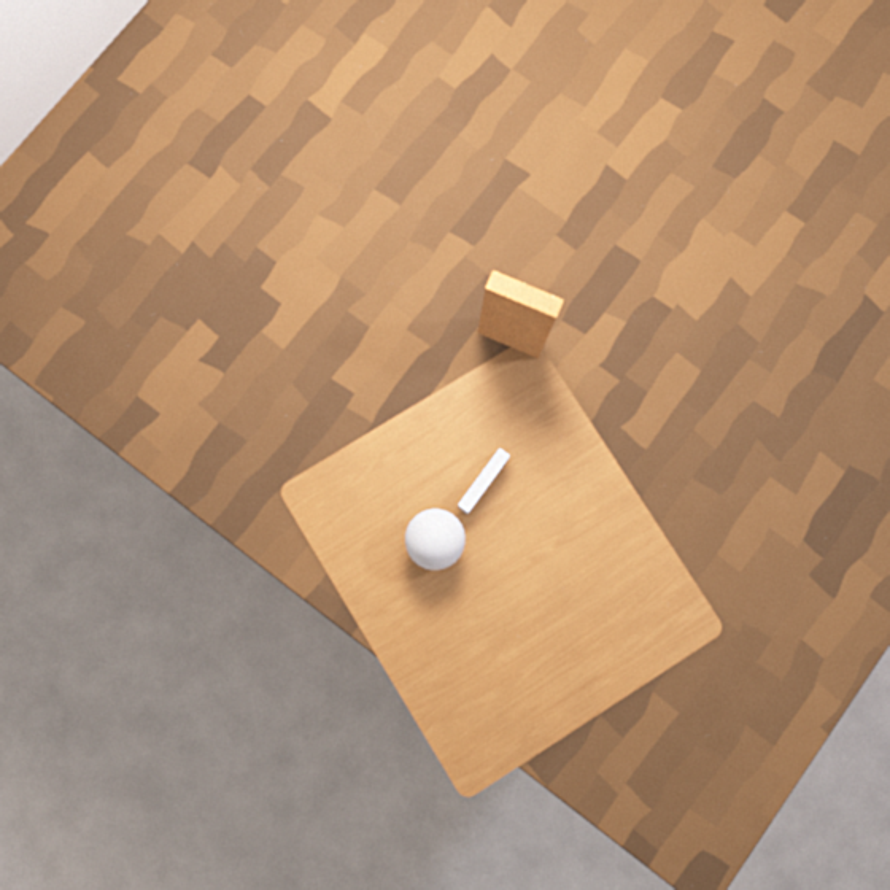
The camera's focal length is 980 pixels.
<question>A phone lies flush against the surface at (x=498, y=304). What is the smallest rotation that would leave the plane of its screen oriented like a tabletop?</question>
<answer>90°</answer>
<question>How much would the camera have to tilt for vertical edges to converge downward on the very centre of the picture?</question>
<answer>9°</answer>
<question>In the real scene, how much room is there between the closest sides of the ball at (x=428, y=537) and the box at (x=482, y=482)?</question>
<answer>14 mm</answer>
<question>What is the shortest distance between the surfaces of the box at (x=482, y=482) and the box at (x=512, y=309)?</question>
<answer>122 mm</answer>
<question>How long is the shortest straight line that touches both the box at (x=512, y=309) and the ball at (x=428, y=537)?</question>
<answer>213 mm</answer>
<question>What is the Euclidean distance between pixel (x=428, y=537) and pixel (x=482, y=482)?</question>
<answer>98 mm</answer>
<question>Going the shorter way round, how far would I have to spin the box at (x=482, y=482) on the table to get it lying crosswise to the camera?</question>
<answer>54°</answer>
